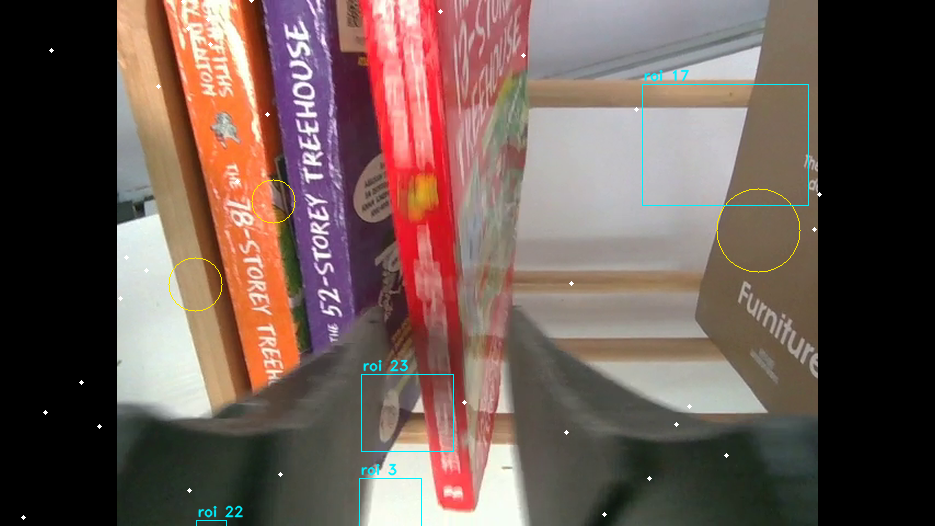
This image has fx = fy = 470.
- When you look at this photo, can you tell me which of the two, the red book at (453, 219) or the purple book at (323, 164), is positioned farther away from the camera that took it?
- the purple book
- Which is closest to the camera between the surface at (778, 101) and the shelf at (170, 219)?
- the shelf at (170, 219)
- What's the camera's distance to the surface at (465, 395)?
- about 5.6in
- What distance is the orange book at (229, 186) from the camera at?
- about 5.9in
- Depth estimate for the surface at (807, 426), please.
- about 1.3in
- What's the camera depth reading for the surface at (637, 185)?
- about 15.3in
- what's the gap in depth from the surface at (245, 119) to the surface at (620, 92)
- about 4.9in
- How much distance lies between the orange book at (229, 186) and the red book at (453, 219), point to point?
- about 3.2in
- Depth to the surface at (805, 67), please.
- about 8.7in
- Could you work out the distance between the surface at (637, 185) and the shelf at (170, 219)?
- about 13.3in
